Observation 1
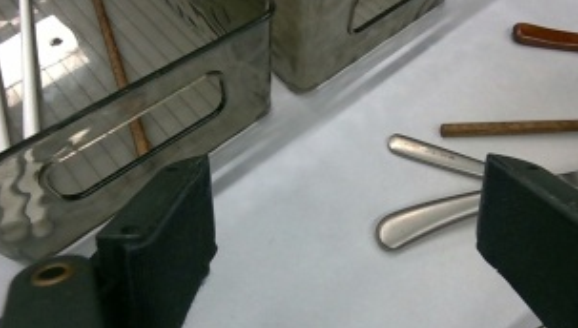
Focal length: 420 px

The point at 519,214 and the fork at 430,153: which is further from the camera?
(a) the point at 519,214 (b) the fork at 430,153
b
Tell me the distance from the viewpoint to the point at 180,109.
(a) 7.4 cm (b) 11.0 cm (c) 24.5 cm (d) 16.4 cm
c
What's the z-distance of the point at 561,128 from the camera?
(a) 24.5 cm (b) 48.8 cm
a
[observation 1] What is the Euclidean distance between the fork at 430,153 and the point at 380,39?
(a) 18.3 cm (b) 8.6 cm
b
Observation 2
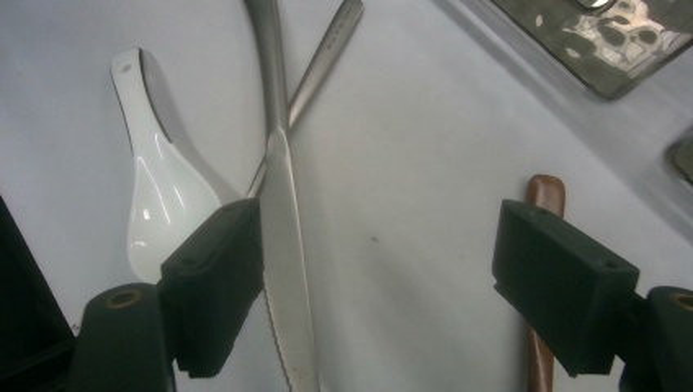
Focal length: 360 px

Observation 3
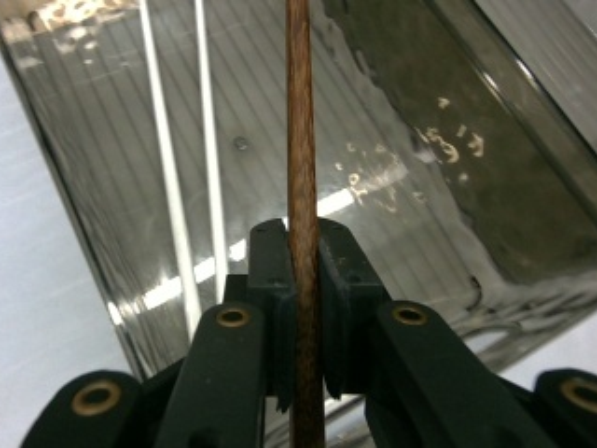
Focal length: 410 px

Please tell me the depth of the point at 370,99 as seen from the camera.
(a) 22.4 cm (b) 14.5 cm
a
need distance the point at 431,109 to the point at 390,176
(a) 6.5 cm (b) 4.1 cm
b
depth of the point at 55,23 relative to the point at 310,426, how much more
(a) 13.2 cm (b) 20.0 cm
a
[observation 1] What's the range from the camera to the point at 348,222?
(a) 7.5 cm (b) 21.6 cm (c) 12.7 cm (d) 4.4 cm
b
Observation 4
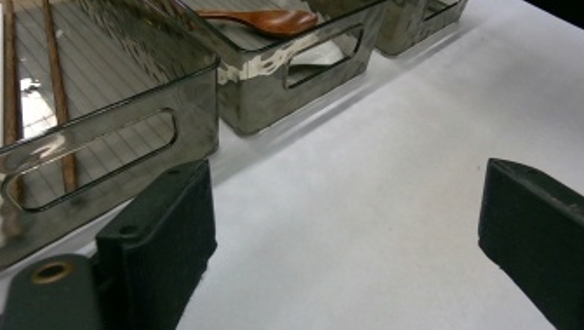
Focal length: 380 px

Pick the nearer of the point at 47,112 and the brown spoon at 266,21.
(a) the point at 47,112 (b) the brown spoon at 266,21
a
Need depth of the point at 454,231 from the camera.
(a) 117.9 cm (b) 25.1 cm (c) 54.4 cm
b
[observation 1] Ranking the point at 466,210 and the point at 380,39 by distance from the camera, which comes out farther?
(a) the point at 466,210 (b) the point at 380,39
b
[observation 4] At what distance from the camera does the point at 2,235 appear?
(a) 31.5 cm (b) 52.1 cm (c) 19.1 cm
c
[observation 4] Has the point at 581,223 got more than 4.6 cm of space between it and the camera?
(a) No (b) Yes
b
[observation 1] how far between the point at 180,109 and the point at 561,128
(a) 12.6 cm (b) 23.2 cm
b
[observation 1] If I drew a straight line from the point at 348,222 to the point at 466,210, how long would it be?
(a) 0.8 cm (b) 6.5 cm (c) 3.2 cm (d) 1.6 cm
b
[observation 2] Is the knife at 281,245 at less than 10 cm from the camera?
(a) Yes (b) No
b
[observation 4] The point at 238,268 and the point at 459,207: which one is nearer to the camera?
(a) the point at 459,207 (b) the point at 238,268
b
